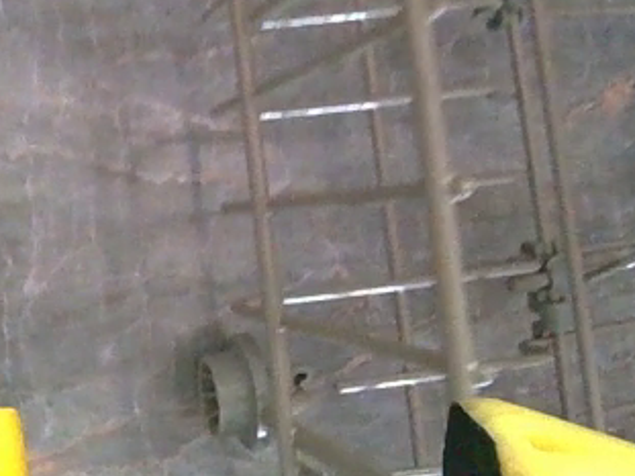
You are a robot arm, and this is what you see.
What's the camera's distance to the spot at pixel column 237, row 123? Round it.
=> 28cm
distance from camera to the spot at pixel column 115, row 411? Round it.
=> 27cm
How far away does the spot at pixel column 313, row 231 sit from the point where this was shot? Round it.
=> 30cm
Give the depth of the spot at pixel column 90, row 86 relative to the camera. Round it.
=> 26cm
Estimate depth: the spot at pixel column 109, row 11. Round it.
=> 27cm
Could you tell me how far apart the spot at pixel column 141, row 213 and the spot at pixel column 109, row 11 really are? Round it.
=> 7cm
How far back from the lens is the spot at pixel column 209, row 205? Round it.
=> 28cm
